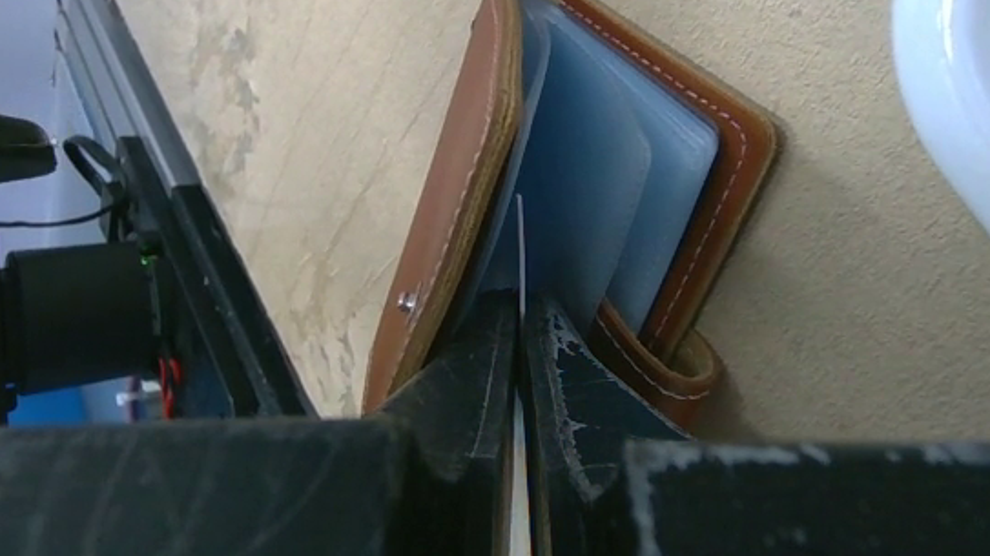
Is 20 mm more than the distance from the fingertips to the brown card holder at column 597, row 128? nope
